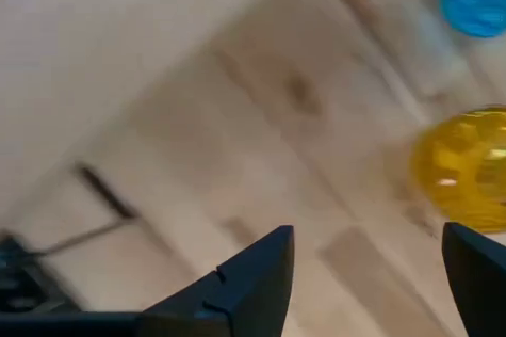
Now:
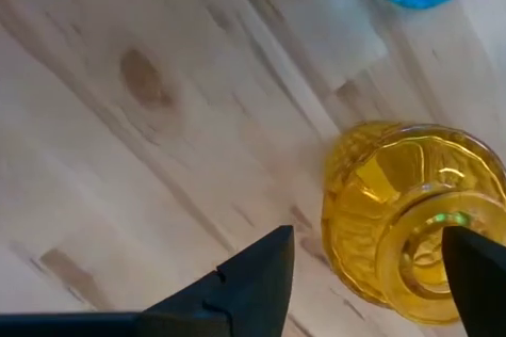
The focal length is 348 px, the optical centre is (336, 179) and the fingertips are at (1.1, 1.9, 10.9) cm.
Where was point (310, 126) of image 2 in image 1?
[413, 123]
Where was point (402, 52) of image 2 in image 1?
[476, 68]
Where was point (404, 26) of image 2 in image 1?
[476, 49]
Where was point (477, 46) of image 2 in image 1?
out of view
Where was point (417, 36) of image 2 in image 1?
[485, 56]
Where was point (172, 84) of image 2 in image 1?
[317, 98]
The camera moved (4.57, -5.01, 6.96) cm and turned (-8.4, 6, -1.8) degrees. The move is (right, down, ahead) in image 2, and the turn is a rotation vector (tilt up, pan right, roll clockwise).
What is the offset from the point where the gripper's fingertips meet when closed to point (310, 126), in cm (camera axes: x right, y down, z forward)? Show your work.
In image 1: (413, 123)
Lens distortion: small
Without the rotation = (413, 123) rotated by (8.4, -6, 1.8) degrees = (380, 72)
Disparity in x = 380 - 310 = 70 px
Pixels from centre = 380 - 336 = 44 px
Depth = (focal length * move right - pixels from centre * move ahead) / disparity = (348 * 4.57 - 44 * 6.96) / 70 = (1590.36 - 306.24) / 70 = 1284.12 / 70 = 18.3 cm
Right of the camera = (x - centre x) * depth / focal length = (310 - 336) * 18.3 / 348 = -1.4 cm
Down from the camera = (y - centre y) * depth / focal length = (126 - 179) * 18.3 / 348 = -2.8 cm
From the fingertips = (right, down, depth) - fingertips = (-1.4, -2.8, 18.3) - (1.1, 1.9, 10.9) = (-2.5, -4.7, 7.4) cm
Would closing now pinch that exact spot? no
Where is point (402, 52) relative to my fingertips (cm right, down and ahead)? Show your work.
In image 1: (476, 68)
Lens distortion: small
Without the rotation = (476, 68) rotated by (8.4, -6, 1.8) degrees = (446, 18)
Disparity in x = 446 - 402 = 44 px
Pixels from centre = 446 - 336 = 110 px
Depth = (focal length * move right - pixels from centre * move ahead) / disparity = (348 * 4.57 - 110 * 6.96) / 44 = (1590.36 - 765.6) / 44 = 824.76 / 44 = 18.7 cm
Right of the camera = (x - centre x) * depth / focal length = (402 - 336) * 18.7 / 348 = 3.5 cm
Down from the camera = (y - centre y) * depth / focal length = (52 - 179) * 18.7 / 348 = -6.8 cm
From the fingertips = (right, down, depth) - fingertips = (3.5, -6.8, 18.7) - (1.1, 1.9, 10.9) = (2.4, -8.7, 7.8) cm
Would closing now pinch that exact spot? no
